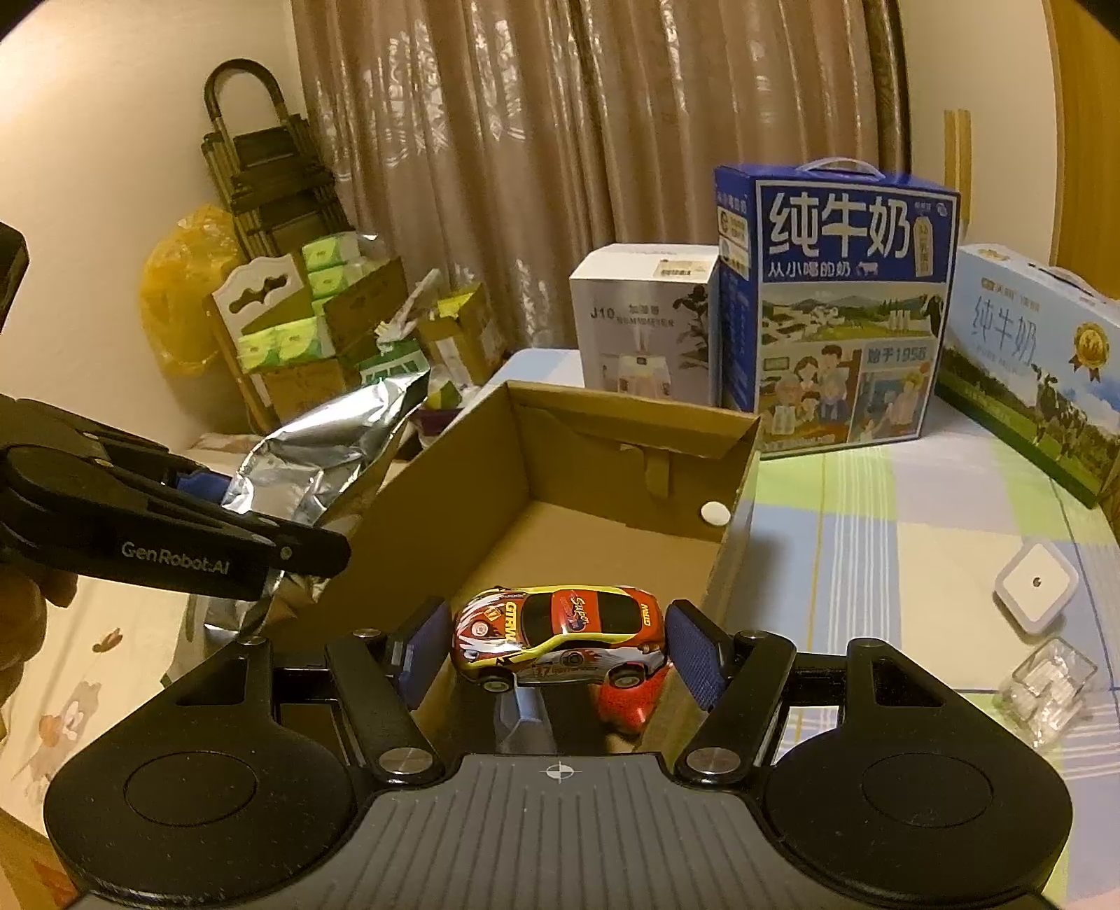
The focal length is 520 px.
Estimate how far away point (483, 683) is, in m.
0.13
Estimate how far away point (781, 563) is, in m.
0.40
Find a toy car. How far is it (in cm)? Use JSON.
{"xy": [530, 636], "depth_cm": 12.7}
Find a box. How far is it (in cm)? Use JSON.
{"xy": [834, 263], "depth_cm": 37.0}
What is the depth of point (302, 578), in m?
0.17
